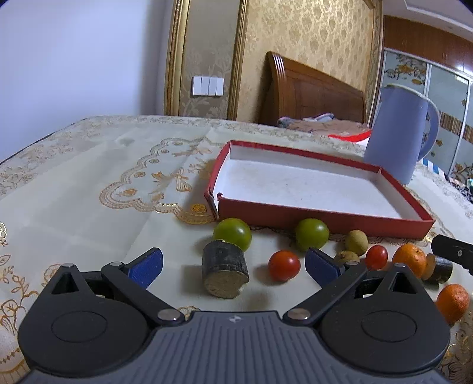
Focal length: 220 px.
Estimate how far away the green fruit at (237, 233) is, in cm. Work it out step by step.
Real size: about 3.2 cm
Edge pixels: (217, 225), (251, 239)
Size in pixels = sqrt((251 - 217)^2 + (239 - 225)^2) = 37 px
Distance = focal length * real size / size in pixels = 220 * 3.2 / 37 = 19.0 cm
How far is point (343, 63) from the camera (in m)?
1.682
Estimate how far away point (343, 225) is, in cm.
22.0
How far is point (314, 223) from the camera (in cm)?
20.0
